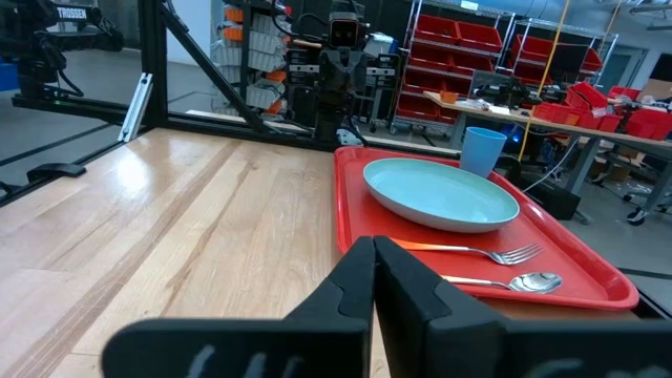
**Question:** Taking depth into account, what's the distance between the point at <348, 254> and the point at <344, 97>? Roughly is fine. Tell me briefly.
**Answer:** Around 25 inches.

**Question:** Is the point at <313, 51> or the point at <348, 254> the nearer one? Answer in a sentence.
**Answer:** The point at <348, 254> is closest.

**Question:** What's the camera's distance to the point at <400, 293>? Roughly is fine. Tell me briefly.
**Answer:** 3 inches from the camera.

